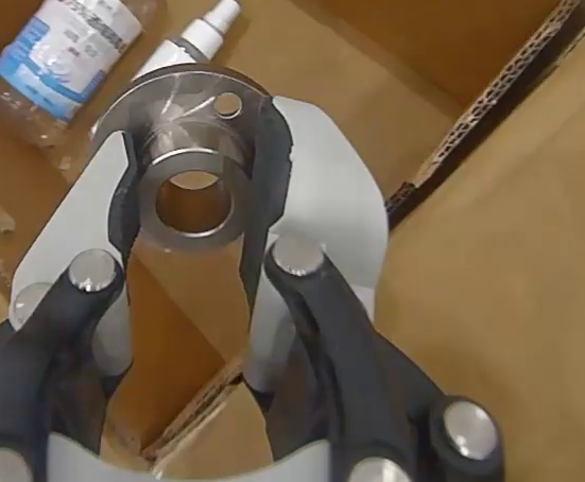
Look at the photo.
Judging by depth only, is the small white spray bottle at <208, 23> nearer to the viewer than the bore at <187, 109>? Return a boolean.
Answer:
False
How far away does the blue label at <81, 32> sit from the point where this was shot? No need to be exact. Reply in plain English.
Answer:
From where the picture was taken, the blue label at <81, 32> is about 30 cm away.
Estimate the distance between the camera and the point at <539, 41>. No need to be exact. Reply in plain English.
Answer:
The distance between the lens and the point at <539, 41> is 18 cm.
